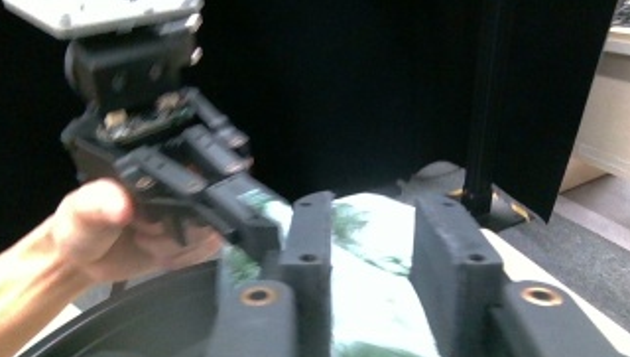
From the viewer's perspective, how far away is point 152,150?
0.204 m

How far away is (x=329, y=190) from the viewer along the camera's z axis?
1.655 meters

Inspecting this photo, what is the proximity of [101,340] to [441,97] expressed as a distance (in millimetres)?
1611

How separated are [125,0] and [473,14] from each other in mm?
1577

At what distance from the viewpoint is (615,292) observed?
1.346 m

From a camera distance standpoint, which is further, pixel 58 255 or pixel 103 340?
pixel 58 255

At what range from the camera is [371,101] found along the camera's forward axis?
1.541 metres

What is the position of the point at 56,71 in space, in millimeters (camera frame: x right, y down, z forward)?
(-647, -266, 1113)

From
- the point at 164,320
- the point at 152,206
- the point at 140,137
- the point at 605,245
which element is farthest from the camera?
the point at 605,245

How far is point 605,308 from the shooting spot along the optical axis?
129.4 cm

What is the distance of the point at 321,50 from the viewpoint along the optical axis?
4.464 ft

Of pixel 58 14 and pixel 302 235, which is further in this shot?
pixel 58 14

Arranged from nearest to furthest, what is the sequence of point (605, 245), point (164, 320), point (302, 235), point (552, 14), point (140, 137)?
1. point (302, 235)
2. point (140, 137)
3. point (164, 320)
4. point (552, 14)
5. point (605, 245)

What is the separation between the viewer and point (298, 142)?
1486 millimetres

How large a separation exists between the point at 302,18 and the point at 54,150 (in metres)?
0.780

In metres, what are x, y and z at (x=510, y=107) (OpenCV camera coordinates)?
(0.699, -0.253, 1.502)

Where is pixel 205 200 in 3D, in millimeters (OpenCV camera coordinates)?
(-44, 9, 177)

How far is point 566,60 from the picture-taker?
1.253 metres

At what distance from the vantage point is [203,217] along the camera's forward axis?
0.581 ft

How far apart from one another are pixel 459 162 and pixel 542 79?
540 mm

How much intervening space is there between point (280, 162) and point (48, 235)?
122.1 cm

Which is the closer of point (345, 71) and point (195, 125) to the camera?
point (195, 125)

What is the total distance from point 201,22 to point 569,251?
1480 millimetres
